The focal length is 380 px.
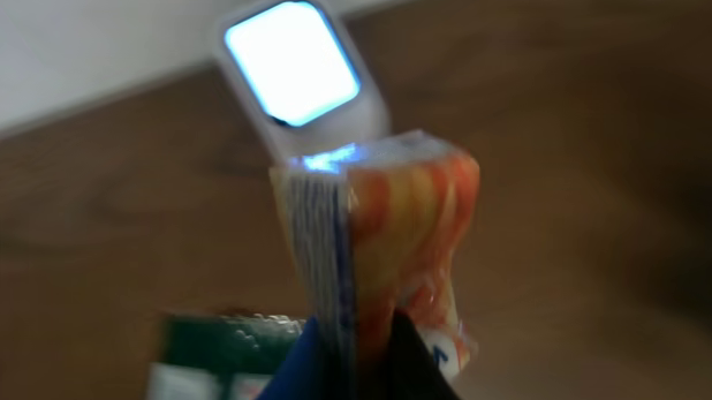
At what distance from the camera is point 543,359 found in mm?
314

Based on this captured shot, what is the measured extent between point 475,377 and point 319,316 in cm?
28.1

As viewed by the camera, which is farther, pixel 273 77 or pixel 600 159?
pixel 600 159

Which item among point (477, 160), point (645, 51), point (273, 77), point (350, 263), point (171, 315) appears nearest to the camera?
point (350, 263)

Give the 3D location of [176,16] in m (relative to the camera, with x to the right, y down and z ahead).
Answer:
(-0.151, -0.155, 0.316)

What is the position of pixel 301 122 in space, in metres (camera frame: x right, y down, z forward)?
(-0.042, -0.059, 0.287)

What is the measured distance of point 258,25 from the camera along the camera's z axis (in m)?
0.284

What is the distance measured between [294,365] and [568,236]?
34.2 cm

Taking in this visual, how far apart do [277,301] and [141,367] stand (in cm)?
11.8

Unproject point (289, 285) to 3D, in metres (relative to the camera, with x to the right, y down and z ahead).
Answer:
(-0.056, 0.072, 0.320)

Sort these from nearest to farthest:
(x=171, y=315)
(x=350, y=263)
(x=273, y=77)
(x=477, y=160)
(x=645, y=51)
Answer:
1. (x=350, y=263)
2. (x=273, y=77)
3. (x=171, y=315)
4. (x=477, y=160)
5. (x=645, y=51)

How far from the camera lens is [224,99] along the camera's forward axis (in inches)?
13.97

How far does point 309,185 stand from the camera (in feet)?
0.246

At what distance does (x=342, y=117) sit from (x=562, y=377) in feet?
0.942

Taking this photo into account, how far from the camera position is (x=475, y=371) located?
31.0cm

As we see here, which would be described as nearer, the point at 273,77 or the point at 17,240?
the point at 273,77

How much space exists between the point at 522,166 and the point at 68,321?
0.417 metres

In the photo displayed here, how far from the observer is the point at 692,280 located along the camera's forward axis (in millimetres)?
334

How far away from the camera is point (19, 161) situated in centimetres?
33.4

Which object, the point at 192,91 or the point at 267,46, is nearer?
the point at 267,46

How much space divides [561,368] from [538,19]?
34.4 cm

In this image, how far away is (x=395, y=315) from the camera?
0.087 meters

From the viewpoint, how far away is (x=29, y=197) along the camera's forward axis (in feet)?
1.075
